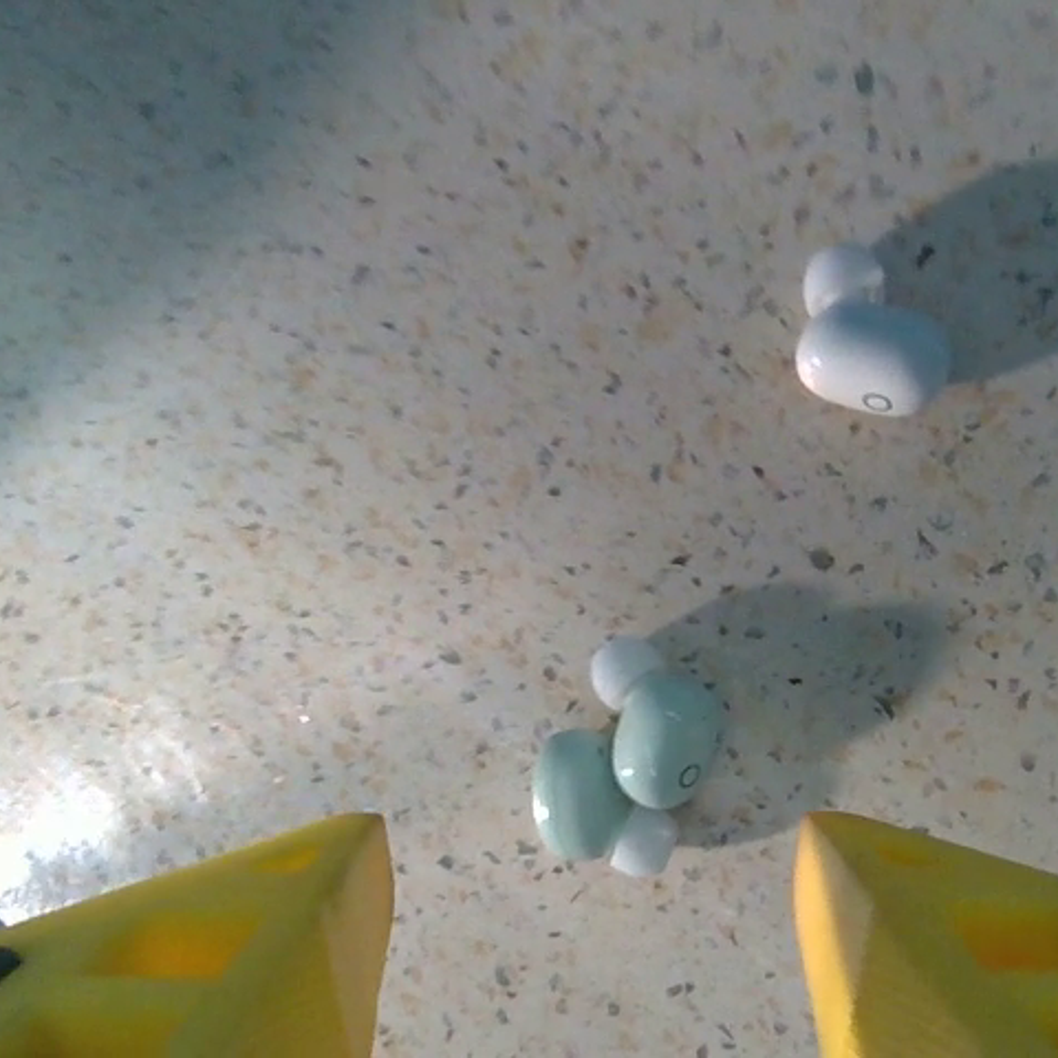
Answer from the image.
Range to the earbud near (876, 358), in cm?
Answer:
12.0 cm
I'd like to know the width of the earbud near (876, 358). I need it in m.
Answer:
0.019 m
